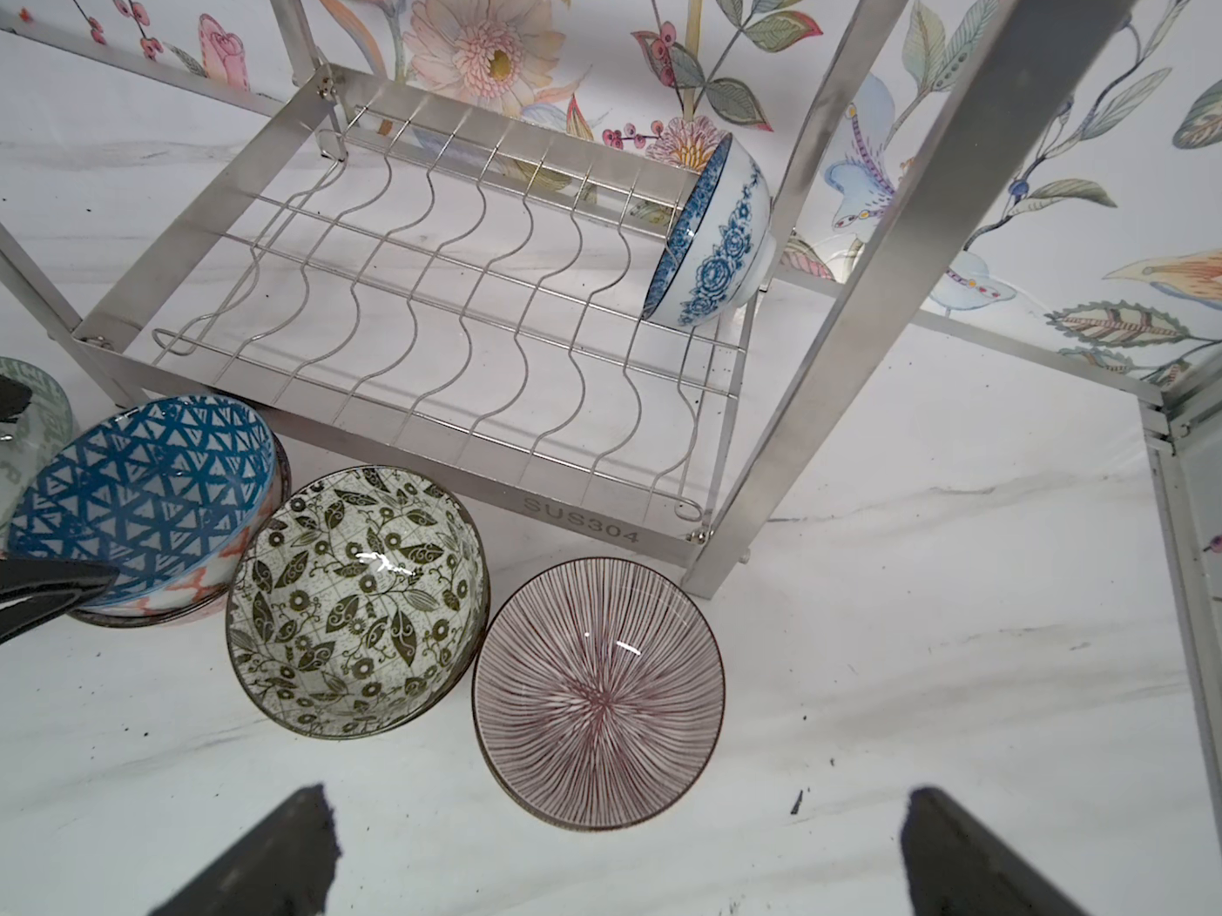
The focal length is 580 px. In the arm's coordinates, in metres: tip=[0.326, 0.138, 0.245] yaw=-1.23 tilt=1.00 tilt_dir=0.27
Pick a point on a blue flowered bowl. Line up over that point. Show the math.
Blue flowered bowl: pixel (719, 251)
Spot straight below the gripper: (560, 839)
Error right in the image ≈ 0.078 m
Error up in the image ≈ 0.278 m
Image right, in the arm's axes = (cos(yaw), sin(yaw)) = (cos(-1.23), sin(-1.23)) = (0.334, -0.942)
Image up, in the arm's axes = (-sin(yaw), cos(yaw)) = (0.942, 0.334)
Move = error right × image right + error up × image up = 0.078 × (0.334, -0.942) + 0.278 × (0.942, 0.334) = (0.288, 0.019) m
New position = tip + move = (0.326, 0.138) + (0.288, 0.019) = (0.614, 0.157) m
Distance to move = √(0.288² + 0.019²) = 0.289 m
Lined up to begin with (within 0.02 m)? 0.289 ≥ 0.02, so no
